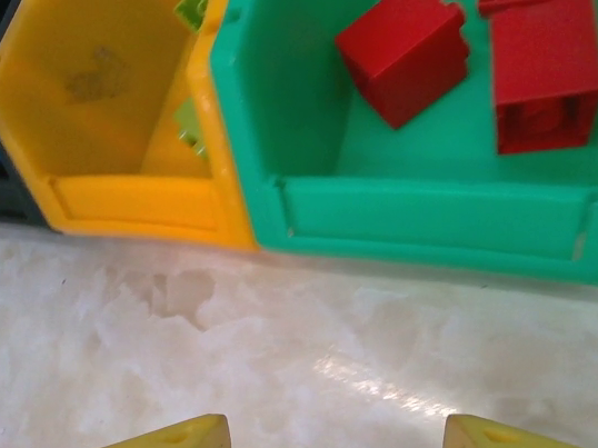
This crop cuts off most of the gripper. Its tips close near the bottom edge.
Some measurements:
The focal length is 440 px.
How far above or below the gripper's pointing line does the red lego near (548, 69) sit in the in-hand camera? up 70 millimetres
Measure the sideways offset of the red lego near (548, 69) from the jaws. right 67 millimetres
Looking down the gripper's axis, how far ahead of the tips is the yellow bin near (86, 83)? approx. 160 millimetres
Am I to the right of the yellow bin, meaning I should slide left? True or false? true
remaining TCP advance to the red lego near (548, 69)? approx. 82 millimetres
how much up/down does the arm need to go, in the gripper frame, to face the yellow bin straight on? up 63 millimetres
